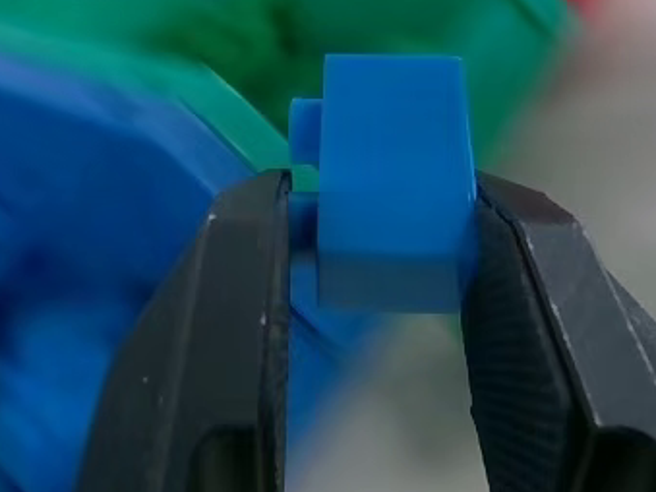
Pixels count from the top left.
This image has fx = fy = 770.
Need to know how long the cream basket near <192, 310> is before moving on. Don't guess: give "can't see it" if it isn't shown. can't see it
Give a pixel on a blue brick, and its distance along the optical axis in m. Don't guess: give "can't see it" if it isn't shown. <395, 173>, 0.091 m
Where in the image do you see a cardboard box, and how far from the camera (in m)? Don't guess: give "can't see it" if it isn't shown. can't see it
